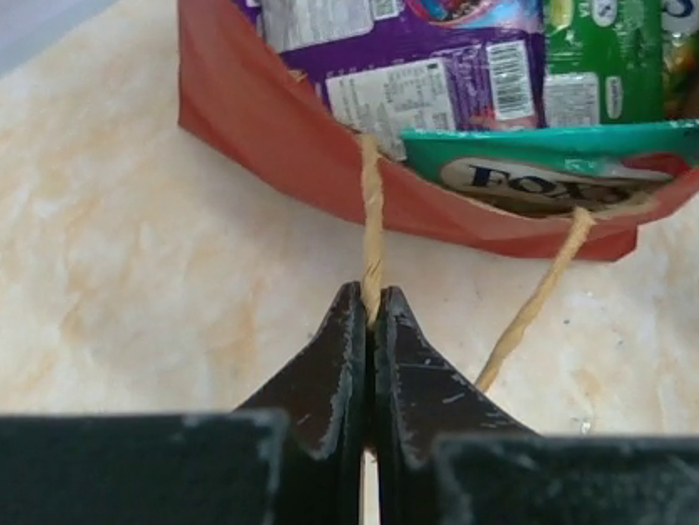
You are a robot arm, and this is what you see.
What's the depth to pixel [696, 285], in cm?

41.5 centimetres.

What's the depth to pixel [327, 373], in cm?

9.5 centimetres.

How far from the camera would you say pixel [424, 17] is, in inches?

11.5 inches.

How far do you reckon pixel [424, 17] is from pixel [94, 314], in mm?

244 millimetres.

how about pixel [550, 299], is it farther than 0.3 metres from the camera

Yep.

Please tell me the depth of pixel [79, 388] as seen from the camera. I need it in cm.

36.0 centimetres.

